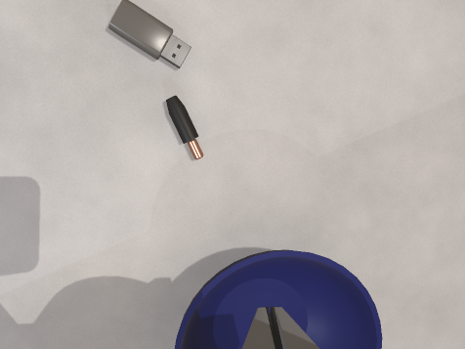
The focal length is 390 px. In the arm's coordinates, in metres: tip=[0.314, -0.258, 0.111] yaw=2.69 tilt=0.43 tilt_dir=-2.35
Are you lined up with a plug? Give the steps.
Plug: at (184, 125)
Where the gripper would land: (215, 242)
Gap right in the image ~ -0.017 m
Gap up in the image ~ 0.066 m
Image right, in the arm's axes = (cos(yaw), sin(yaw)) = (cos(2.69), sin(2.69)) = (-0.900, 0.436)
Image up, in the arm's axes = (-sin(yaw), cos(yaw)) = (-0.436, -0.900)
Move = gap right * image right + gap up * image up = -0.017 * (-0.900, 0.436) + 0.066 * (-0.436, -0.900) = (-0.013, -0.067) m
Target = tip + move = (0.314, -0.258) + (-0.013, -0.067) = (0.301, -0.325) m
Distance to move = sqrt((-0.013)**2 + (-0.067)**2) = 0.068 m
Lined up (within 0.02 m)? 0.068 >= 0.02, so no
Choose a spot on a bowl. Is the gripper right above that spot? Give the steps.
Bowl: at (276, 283)
Where the gripper would land: (215, 242)
Gap right in the image ~ 0.035 m
Gap up in the image ~ -0.027 m
Image right, in the arm's axes = (cos(yaw), sin(yaw)) = (cos(2.69), sin(2.69)) = (-0.900, 0.436)
Image up, in the arm's axes = (-sin(yaw), cos(yaw)) = (-0.436, -0.900)
Move = gap right * image right + gap up * image up = 0.035 * (-0.900, 0.436) + (-0.027) * (-0.436, -0.900) = (-0.020, 0.040) m
Target = tip + move = (0.314, -0.258) + (-0.020, 0.040) = (0.294, -0.218) m
Distance to move = sqrt((-0.020)**2 + 0.040**2) = 0.045 m
Lined up (within 0.02 m)? 0.045 >= 0.02, so no
